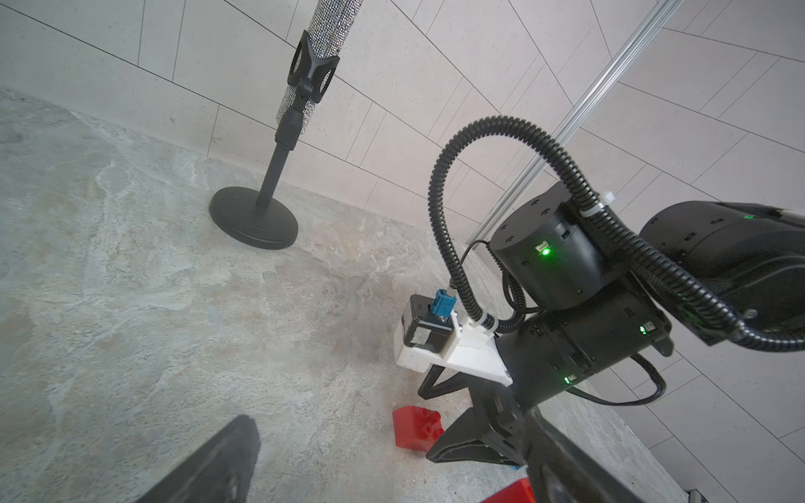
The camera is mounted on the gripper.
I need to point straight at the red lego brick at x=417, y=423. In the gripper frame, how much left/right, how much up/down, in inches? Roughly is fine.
right by 1, then down by 6
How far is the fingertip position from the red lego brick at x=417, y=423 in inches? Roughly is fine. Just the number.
7
